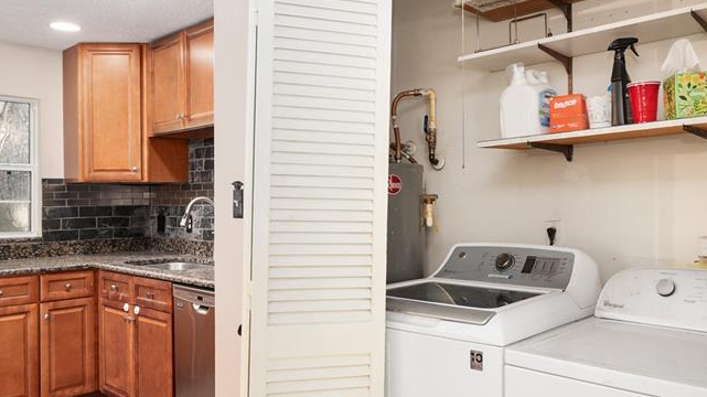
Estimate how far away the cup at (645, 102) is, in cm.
166.8
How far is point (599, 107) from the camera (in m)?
1.750
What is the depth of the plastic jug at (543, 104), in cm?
197.3
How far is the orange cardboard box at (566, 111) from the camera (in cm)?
184.1
